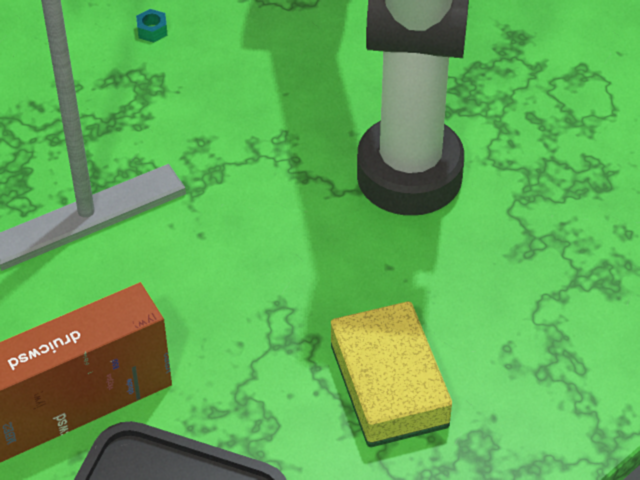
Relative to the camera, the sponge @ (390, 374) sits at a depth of 1.22 m.
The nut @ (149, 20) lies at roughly 1.50 m from the camera.
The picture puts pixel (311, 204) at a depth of 1.37 m.
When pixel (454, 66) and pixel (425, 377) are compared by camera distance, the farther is pixel (454, 66).
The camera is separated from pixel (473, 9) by 1.51 m.
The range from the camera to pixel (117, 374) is 1.21 m.
